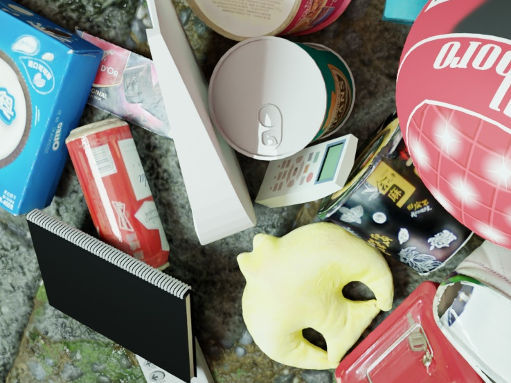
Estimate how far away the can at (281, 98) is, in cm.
58.0
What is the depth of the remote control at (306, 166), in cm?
60.5
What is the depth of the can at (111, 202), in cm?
68.2
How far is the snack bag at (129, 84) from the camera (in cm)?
68.6
